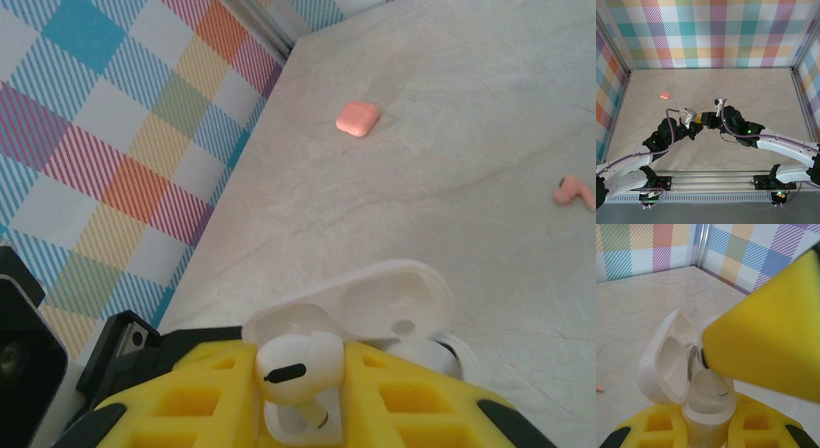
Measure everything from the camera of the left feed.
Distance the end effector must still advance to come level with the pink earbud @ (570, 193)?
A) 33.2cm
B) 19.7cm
B) 19.7cm
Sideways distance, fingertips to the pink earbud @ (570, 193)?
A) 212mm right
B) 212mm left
A) 212mm right
